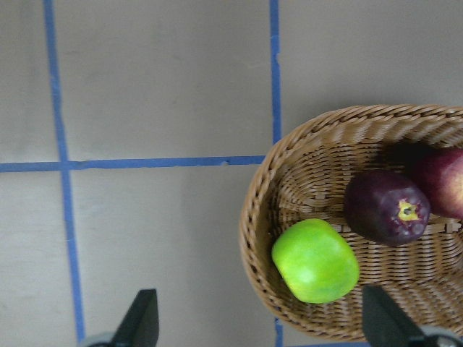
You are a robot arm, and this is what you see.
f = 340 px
To grab the red apple at (x=438, y=173), do I steer left or right?
(A) right
(B) left
Answer:
A
How far is the red apple at (x=438, y=173) in front of your fingers, counting only the direction they point?
(A) 18 cm
(B) 5 cm
(C) 10 cm
Answer:
A
Estimate the vertical offset, in the end effector's frame, from the end-effector axis to the red apple at (x=438, y=173).
(A) 4 cm down
(B) 4 cm up
Answer:
B
